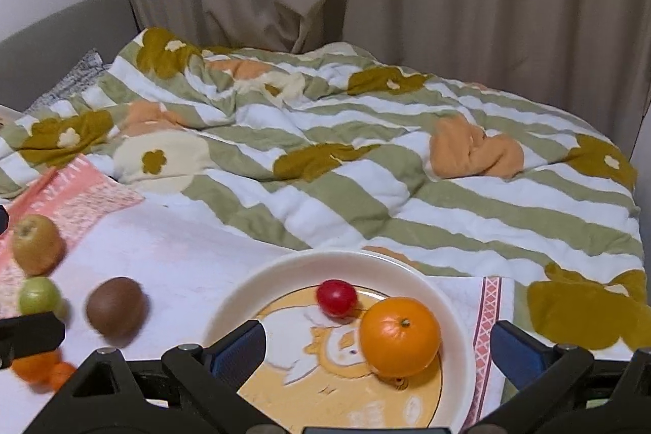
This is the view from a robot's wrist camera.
From this photo, how wide is the orange at <399, 331>? Measure in millimetres. No need to be exact.
=> Roughly 56 millimeters
Distance, the orange at <399, 331> to the plate at <314, 380>? Measure in millimetres. No need to be exact.
=> Roughly 77 millimeters
